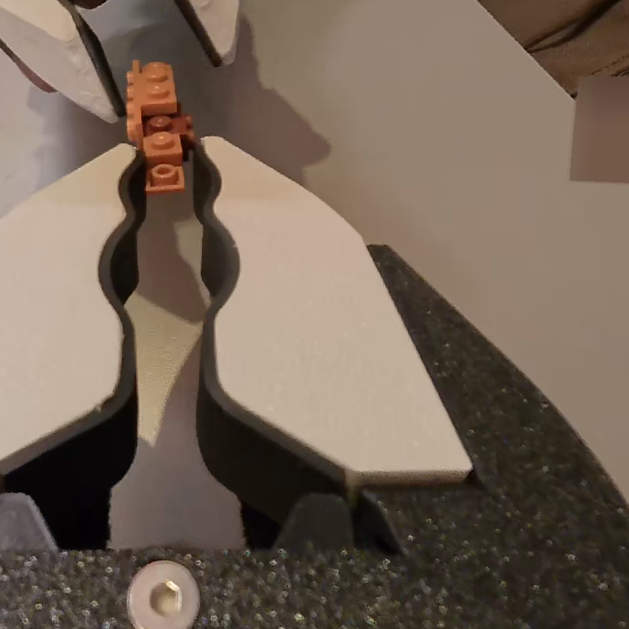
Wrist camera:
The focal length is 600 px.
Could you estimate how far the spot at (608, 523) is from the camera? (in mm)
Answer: It's roughly 73 millimeters from the lens.
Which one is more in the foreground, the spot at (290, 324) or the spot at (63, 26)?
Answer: I'd say the spot at (290, 324).
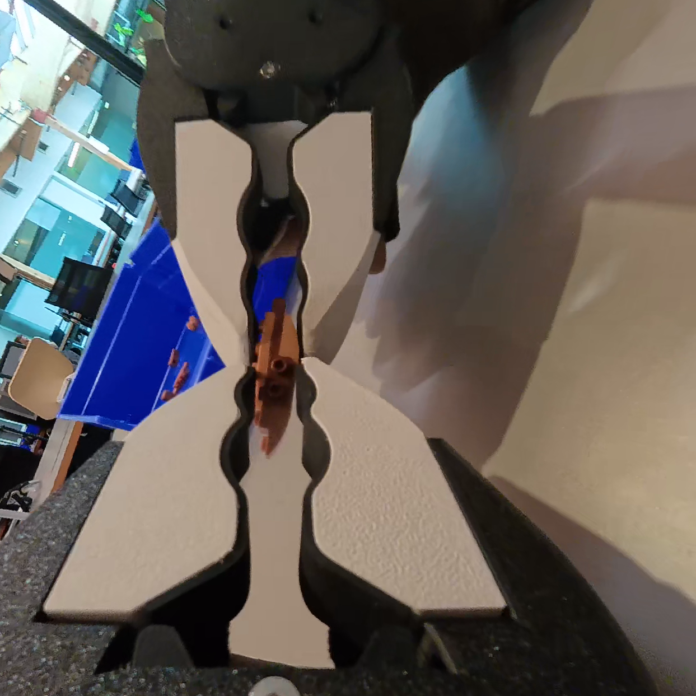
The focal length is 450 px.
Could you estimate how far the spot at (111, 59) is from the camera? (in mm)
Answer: It's roughly 1352 millimeters from the lens.
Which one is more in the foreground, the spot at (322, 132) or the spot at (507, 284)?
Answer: I'd say the spot at (322, 132).
